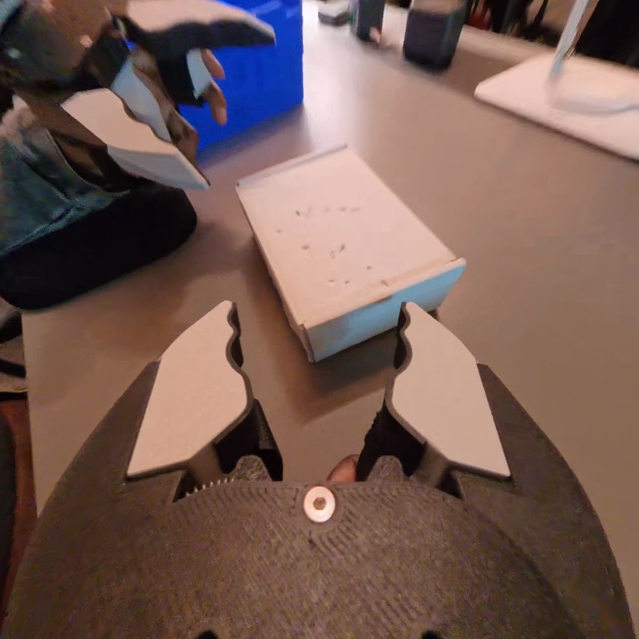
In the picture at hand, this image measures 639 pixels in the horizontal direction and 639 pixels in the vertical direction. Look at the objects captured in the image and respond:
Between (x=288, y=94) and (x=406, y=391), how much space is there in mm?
450

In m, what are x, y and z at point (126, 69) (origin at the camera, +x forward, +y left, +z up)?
(0.178, 0.128, 0.166)

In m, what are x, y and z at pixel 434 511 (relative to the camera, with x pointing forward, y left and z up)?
(0.049, -0.021, -0.035)

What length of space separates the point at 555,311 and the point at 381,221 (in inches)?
5.75

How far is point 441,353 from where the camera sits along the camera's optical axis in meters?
0.093

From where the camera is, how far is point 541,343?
0.186m

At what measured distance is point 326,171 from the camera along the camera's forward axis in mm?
213

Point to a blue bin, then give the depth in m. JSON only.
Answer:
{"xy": [256, 69], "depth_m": 0.325}

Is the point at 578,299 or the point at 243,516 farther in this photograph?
the point at 578,299

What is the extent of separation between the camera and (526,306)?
20.2 cm

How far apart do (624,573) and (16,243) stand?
0.474m

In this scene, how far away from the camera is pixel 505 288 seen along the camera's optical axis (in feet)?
0.692

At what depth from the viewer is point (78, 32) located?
0.161 m

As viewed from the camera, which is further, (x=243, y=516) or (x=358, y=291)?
(x=358, y=291)

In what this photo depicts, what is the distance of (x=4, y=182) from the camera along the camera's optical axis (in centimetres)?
20.2

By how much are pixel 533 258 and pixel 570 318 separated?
0.187ft

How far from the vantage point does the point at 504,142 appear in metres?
0.305

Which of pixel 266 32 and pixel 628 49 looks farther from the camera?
pixel 628 49
